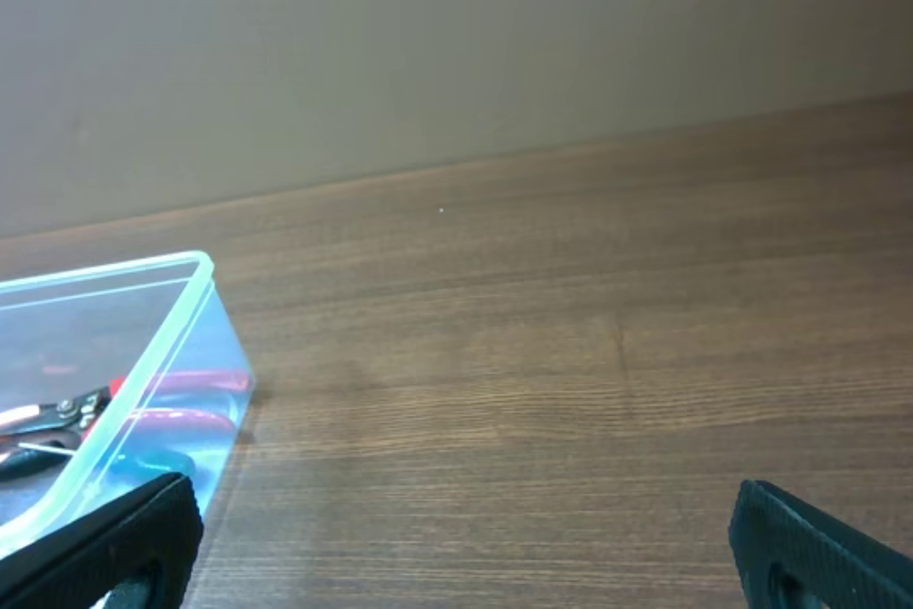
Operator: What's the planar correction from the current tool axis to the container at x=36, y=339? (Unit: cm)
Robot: 29.0 left and 10.3 down
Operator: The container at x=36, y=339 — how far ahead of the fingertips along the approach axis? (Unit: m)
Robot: 0.248
